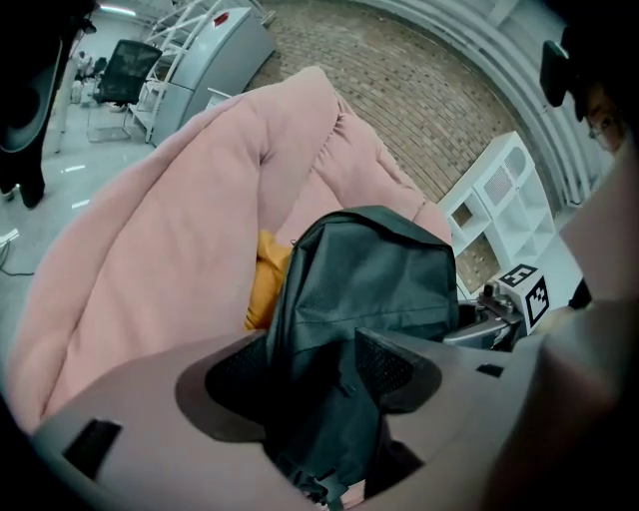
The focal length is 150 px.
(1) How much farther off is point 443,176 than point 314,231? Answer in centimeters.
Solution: ~76.9 centimeters.
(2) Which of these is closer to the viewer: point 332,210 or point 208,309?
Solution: Point 208,309.
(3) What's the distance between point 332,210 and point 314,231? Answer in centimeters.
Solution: ~20.4 centimeters.
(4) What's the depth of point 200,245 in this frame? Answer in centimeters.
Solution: ~9.0 centimeters.
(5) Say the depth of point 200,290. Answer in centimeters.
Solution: ~8.3 centimeters.
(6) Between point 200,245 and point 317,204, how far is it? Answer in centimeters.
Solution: ~24.3 centimeters.
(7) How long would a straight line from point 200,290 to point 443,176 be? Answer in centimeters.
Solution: ~150.6 centimeters.
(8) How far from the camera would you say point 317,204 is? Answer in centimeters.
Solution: ~29.8 centimeters.
